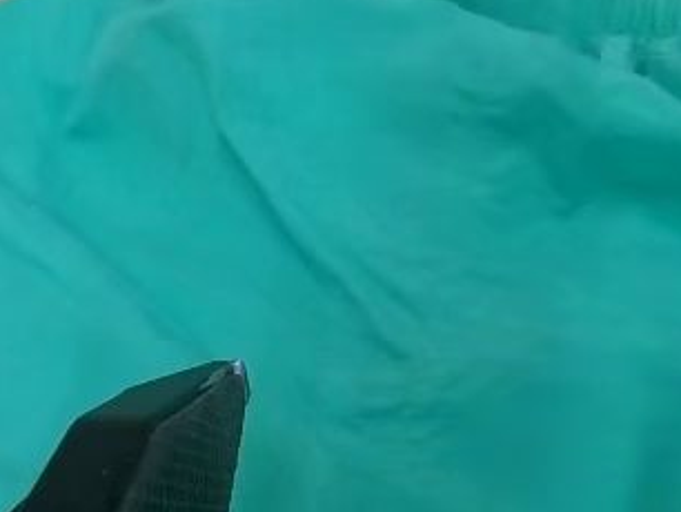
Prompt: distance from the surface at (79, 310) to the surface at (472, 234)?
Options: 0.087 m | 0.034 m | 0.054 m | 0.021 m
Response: 0.087 m

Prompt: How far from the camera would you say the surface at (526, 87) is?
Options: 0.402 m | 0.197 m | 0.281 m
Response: 0.197 m

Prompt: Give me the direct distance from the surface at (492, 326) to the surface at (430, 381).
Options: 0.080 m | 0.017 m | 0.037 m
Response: 0.017 m

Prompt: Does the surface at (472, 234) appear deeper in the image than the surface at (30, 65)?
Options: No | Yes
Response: No

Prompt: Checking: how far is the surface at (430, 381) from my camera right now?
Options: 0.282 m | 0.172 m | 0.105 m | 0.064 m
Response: 0.172 m

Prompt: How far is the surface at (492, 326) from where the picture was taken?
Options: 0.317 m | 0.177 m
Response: 0.177 m

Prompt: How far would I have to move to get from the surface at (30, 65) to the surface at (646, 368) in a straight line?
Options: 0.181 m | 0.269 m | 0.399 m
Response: 0.181 m

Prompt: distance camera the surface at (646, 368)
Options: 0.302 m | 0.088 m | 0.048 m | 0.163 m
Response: 0.163 m

